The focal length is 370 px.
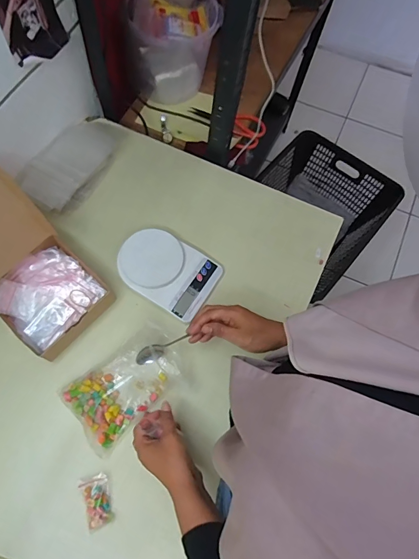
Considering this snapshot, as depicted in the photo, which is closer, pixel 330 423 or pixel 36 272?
pixel 330 423

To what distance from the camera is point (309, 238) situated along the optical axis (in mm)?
791

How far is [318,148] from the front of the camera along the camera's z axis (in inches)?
55.78

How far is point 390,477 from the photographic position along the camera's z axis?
0.214m

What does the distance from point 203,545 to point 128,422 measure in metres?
0.229

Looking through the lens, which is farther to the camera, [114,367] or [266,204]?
[266,204]

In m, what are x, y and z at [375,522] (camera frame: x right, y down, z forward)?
(0.082, 0.122, 0.194)

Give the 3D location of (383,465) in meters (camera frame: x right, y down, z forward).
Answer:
(0.098, 0.106, 0.221)

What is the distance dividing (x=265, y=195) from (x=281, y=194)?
0.031m

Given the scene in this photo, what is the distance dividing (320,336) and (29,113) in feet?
2.514

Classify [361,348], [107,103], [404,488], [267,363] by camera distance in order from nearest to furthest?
1. [404,488]
2. [361,348]
3. [267,363]
4. [107,103]

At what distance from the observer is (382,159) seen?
1956 mm

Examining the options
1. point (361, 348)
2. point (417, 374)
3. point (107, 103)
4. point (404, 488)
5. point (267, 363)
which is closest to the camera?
point (404, 488)

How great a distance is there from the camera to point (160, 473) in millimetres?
497

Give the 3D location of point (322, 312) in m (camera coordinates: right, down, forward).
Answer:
(0.099, 0.030, 0.345)

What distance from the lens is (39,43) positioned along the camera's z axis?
1.934 ft

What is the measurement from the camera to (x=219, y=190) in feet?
2.622

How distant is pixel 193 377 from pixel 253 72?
78.0cm

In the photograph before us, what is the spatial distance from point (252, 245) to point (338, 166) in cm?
80.5

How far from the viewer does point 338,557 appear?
0.201 metres

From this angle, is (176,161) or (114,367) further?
(176,161)

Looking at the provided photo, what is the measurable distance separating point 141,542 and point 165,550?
3.7 centimetres

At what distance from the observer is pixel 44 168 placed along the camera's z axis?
0.697 metres
